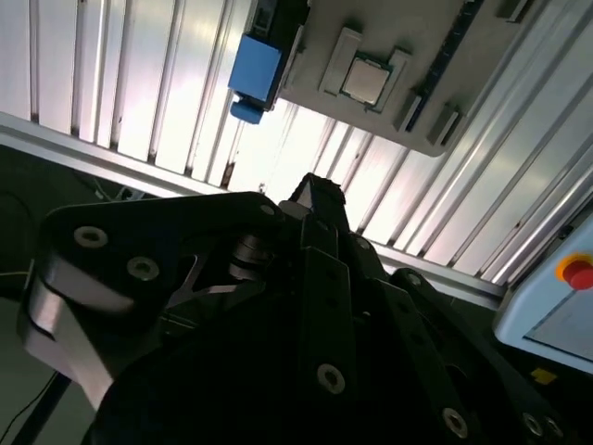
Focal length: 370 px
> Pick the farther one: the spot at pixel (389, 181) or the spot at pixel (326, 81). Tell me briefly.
The spot at pixel (389, 181), I'd say.
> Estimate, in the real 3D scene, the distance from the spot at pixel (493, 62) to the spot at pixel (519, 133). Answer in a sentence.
I'd say 8.0 centimetres.
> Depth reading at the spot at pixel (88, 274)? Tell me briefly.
About 6.6 centimetres from the camera.
